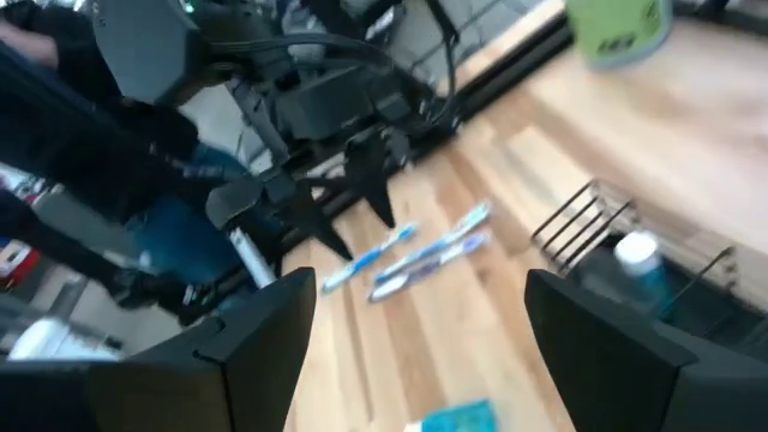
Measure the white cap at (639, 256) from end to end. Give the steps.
Actual span ≈ 2.9 cm
Endpoints: (628, 234), (647, 271)
Span in the image = sqrt((647 - 628)^2 + (271 - 234)^2) = 42 px
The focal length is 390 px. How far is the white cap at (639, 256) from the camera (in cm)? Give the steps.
Depth = focal length * actual span / span in the image = 390 * 2.9 / 42 = 26.9 cm
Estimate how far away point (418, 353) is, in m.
0.457
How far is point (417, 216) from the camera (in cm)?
59.8
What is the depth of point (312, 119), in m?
0.251
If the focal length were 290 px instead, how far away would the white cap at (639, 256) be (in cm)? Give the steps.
Depth = focal length * actual span / span in the image = 290 * 2.9 / 42 = 20.0 cm
